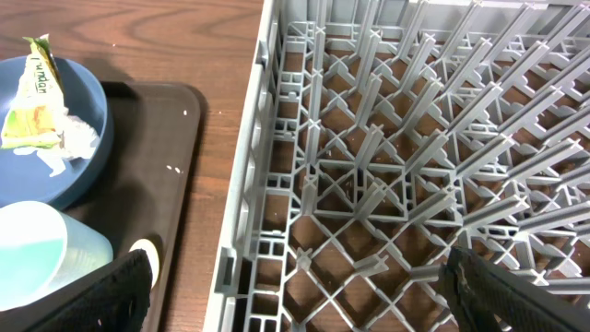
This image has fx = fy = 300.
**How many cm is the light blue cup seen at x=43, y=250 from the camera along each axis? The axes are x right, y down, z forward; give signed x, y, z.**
-22.4, 7.7, 26.7

